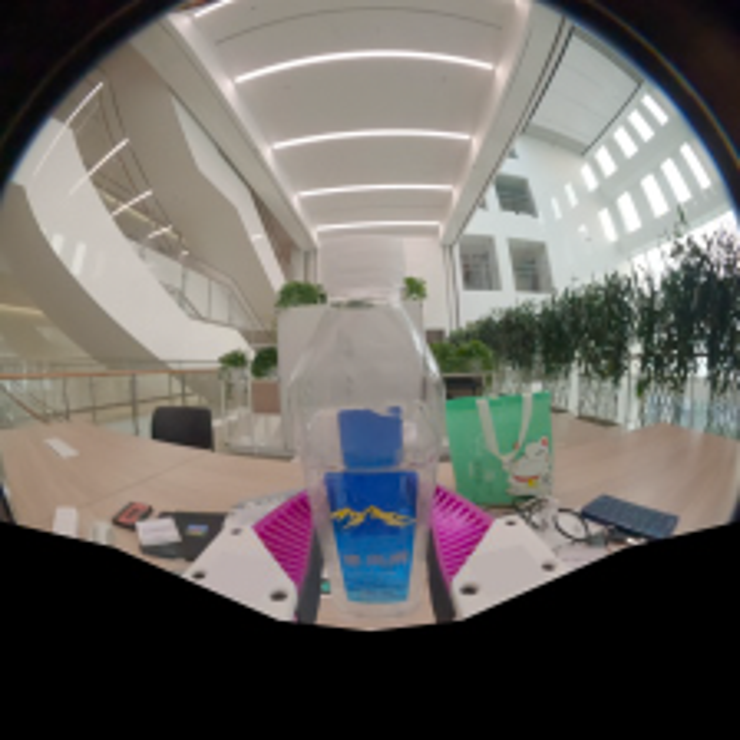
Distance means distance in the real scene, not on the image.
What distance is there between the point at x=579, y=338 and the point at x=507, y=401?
Roughly 2.96m.
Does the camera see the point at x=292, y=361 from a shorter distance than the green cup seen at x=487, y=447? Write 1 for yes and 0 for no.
0
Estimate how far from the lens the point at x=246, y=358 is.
Depth: 3.22m.
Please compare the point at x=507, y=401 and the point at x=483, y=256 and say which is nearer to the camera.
Going with the point at x=507, y=401.
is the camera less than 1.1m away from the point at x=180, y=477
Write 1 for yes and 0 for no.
1
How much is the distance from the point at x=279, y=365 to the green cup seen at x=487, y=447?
2.80m
